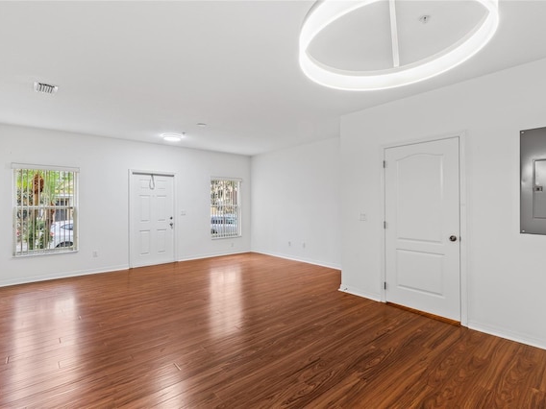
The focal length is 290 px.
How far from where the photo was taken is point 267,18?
83.9 inches

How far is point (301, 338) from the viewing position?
292 cm

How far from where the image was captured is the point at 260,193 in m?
8.01

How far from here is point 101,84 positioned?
10.8 feet

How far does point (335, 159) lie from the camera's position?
236 inches

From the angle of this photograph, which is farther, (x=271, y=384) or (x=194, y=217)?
(x=194, y=217)

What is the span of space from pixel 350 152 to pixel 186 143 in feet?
13.0

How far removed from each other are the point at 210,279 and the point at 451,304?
3.75m

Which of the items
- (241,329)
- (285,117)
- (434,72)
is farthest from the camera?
(285,117)

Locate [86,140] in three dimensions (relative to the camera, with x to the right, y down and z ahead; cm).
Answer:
(-364, -125, 576)

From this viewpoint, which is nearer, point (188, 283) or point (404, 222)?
point (404, 222)

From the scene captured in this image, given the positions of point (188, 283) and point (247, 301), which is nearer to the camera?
point (247, 301)

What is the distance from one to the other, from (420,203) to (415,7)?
2.21 metres

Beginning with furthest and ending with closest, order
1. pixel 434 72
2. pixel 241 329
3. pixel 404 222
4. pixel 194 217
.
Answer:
pixel 194 217
pixel 404 222
pixel 241 329
pixel 434 72

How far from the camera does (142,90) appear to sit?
11.5 feet

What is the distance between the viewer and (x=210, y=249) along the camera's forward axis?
7536 millimetres

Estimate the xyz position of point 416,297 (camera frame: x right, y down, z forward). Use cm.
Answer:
(181, 117, 358)

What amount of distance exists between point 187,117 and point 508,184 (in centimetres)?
431

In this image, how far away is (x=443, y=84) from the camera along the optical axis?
3.22m

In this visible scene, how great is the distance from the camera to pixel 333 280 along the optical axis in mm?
5046

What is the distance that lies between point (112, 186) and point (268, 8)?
17.4 ft

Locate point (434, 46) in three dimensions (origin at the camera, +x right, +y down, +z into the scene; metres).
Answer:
(1.43, -1.41, 2.53)

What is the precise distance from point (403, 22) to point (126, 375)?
3527 millimetres
